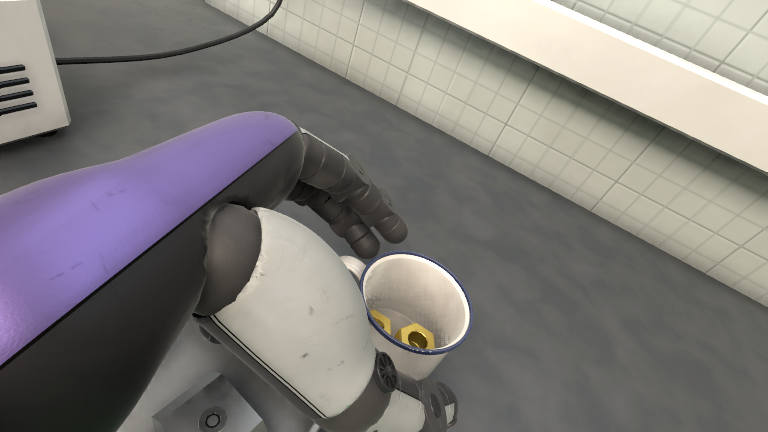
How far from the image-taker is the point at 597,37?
47.5cm

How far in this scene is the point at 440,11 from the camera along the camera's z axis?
1.786ft

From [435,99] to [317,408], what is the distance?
59.3 cm

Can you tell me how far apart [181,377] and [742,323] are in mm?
685

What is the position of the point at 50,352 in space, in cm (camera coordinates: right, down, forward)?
(-6.3, 2.6, 7.2)

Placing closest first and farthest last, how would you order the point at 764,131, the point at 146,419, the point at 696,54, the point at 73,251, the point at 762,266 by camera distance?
the point at 73,251, the point at 146,419, the point at 764,131, the point at 696,54, the point at 762,266

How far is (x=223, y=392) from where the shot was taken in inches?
9.34

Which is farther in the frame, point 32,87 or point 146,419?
point 32,87

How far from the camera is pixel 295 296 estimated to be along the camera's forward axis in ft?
0.42

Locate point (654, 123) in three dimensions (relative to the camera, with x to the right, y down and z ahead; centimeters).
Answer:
(37.7, -12.9, 52.9)

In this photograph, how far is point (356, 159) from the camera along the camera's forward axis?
0.949 ft

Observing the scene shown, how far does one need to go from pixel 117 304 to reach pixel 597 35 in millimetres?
564

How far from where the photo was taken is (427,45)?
0.62 m

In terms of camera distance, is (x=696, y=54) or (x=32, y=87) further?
(x=696, y=54)

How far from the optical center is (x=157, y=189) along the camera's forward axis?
0.11m

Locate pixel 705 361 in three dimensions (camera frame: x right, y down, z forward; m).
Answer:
(0.375, 0.170, 0.443)

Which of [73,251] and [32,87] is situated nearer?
[73,251]

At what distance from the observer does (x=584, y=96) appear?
1.811 ft

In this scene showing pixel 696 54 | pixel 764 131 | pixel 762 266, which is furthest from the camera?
pixel 762 266

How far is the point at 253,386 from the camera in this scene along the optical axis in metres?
0.27

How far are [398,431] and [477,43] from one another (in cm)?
56.3

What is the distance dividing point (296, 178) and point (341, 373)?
3.75 inches

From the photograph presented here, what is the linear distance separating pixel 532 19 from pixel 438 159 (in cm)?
22.5
